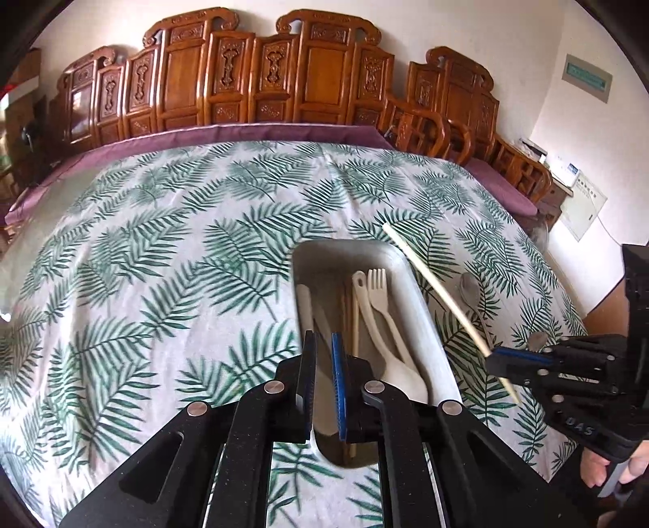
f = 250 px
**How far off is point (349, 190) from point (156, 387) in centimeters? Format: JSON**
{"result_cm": 41.9}

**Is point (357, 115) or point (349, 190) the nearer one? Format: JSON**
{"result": "point (349, 190)"}

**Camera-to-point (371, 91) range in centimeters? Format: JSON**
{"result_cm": 99.9}

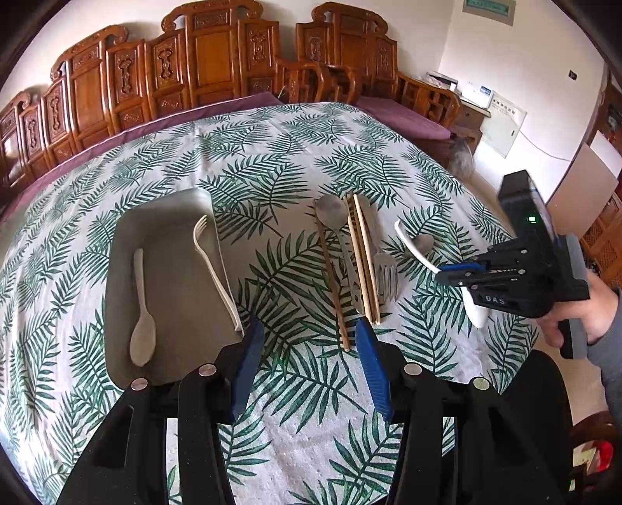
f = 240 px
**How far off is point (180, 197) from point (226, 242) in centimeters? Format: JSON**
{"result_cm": 8.0}

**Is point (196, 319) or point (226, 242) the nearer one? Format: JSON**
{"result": "point (196, 319)"}

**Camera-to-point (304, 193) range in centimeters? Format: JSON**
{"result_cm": 33.7}

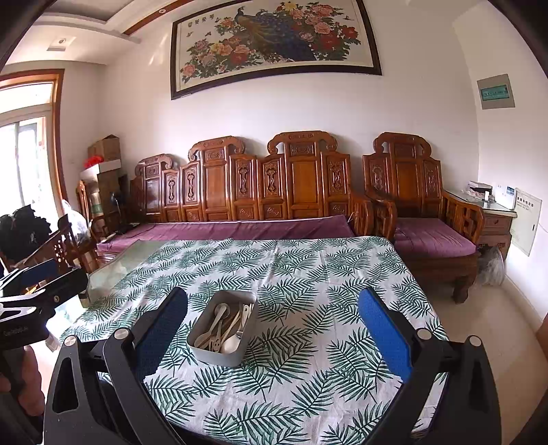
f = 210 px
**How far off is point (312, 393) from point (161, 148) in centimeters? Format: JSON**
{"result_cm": 211.4}

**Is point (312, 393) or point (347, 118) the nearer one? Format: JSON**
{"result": "point (312, 393)"}

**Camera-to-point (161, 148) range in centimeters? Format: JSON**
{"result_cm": 170.8}

